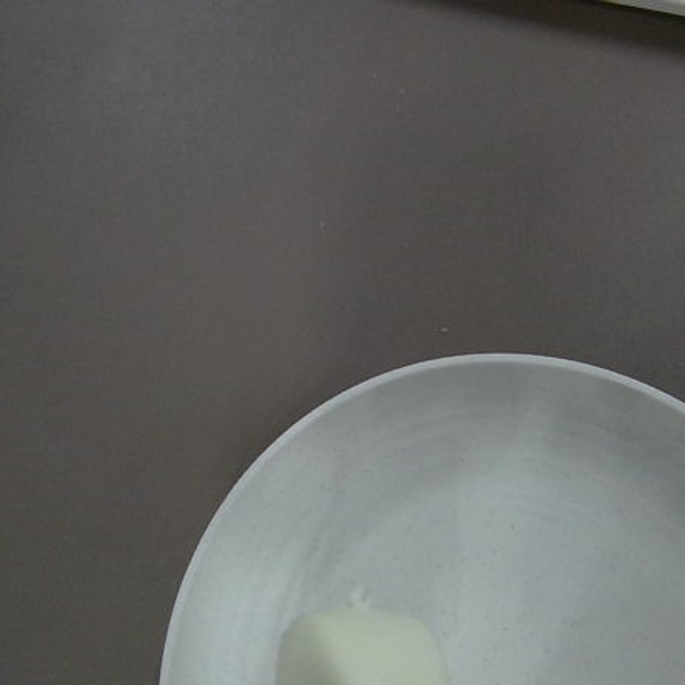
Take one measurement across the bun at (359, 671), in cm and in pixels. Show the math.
Real size ≈ 5.5 cm
Endpoints: (277, 671), (446, 671)
Size in pixels = 446 - 277 = 169 px
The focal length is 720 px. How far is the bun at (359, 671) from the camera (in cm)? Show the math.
Distance from the camera = focal length · real size / size in pixels = 720 · 5.5 / 169 = 23.4 cm
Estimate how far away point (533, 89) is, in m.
0.274
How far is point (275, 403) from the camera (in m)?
0.268
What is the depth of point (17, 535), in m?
0.282
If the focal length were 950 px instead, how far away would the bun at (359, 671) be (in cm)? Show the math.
Distance from the camera = focal length · real size / size in pixels = 950 · 5.5 / 169 = 30.9 cm
